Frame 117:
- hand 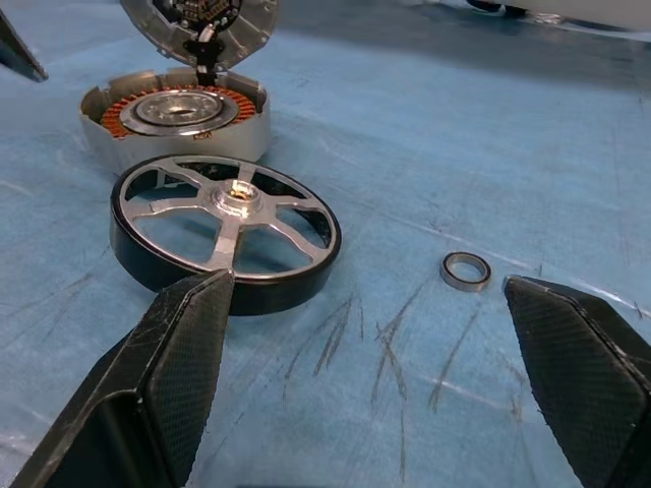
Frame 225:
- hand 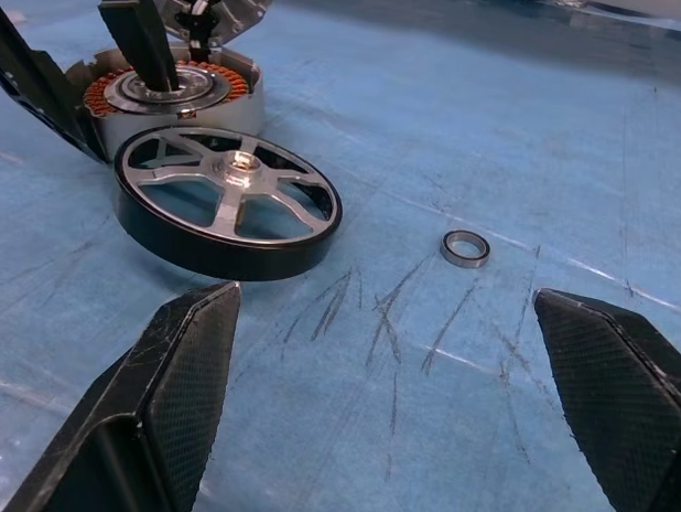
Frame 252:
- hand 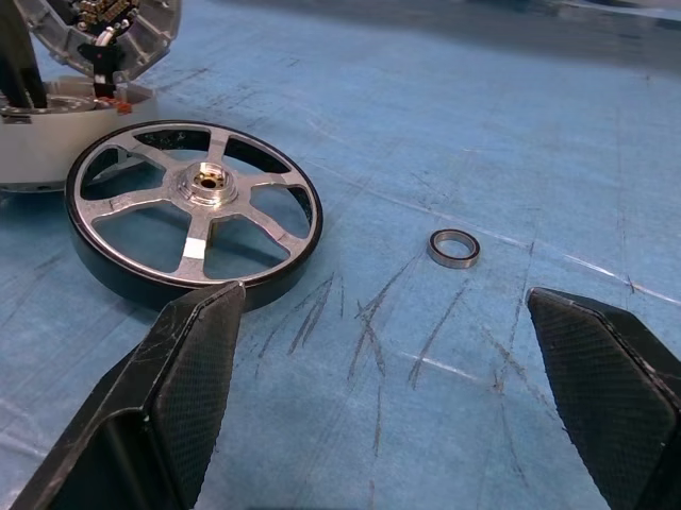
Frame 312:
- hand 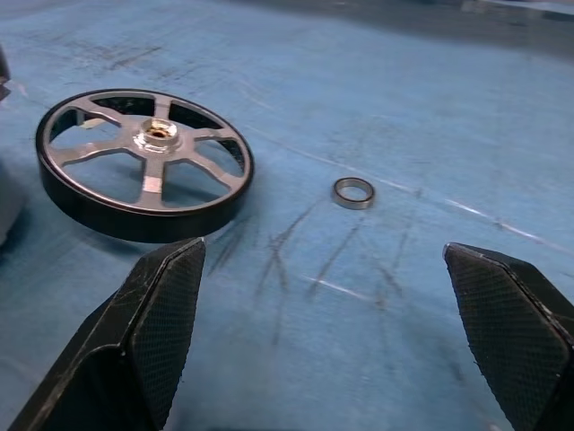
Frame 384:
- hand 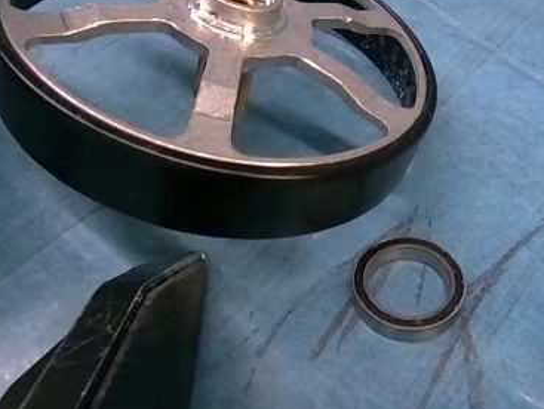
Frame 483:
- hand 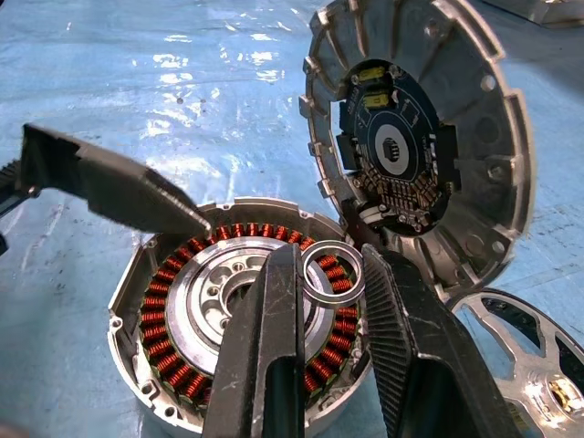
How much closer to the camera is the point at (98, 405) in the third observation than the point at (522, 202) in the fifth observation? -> 5.9 cm.
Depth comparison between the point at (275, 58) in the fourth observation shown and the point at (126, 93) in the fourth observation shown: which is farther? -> The point at (275, 58) in the fourth observation shown.
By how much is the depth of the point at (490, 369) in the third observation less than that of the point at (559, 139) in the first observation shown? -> 13.3 cm.
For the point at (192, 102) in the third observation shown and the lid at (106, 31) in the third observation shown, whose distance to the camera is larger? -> The point at (192, 102) in the third observation shown.
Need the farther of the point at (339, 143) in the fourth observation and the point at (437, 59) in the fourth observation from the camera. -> The point at (437, 59) in the fourth observation.
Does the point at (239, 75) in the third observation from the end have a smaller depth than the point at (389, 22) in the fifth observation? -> Nope.
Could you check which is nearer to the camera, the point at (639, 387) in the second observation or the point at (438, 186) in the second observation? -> The point at (639, 387) in the second observation.
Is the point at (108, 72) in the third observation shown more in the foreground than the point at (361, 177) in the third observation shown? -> Yep.
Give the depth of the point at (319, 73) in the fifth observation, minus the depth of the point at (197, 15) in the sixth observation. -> -34.3 cm.
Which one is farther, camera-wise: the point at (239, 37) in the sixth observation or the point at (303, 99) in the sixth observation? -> The point at (239, 37) in the sixth observation.
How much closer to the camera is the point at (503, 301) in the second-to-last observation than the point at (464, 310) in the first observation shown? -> 5.0 cm.
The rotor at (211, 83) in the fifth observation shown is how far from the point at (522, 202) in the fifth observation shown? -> Approx. 7.0 cm.
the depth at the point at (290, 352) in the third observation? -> Approx. 13.1 cm.
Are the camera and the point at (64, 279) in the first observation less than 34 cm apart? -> Yep.
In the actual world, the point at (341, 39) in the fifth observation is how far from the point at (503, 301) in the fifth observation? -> Approx. 7.0 cm.
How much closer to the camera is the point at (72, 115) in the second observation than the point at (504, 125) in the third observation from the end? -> 4.8 cm.
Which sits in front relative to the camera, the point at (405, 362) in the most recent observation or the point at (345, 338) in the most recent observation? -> The point at (405, 362) in the most recent observation.
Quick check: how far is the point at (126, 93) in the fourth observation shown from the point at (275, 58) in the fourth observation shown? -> Approx. 16.2 cm.
